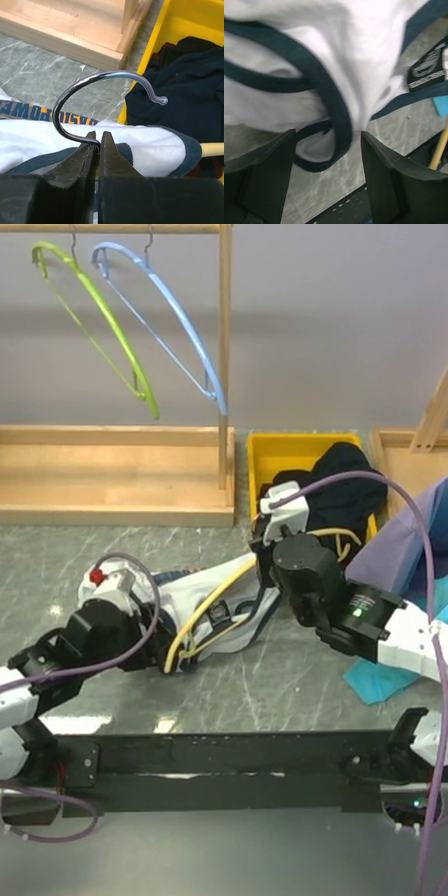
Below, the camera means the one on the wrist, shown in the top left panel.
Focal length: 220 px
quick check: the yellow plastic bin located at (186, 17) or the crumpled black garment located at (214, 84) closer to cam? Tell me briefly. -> The closer one is the crumpled black garment.
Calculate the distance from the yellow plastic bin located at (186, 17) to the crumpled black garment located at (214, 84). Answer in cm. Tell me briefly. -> My estimate is 20.4cm.
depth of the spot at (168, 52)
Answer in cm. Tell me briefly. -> It's about 41.1cm away.
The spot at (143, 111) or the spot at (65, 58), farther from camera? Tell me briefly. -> Looks like the spot at (65, 58).
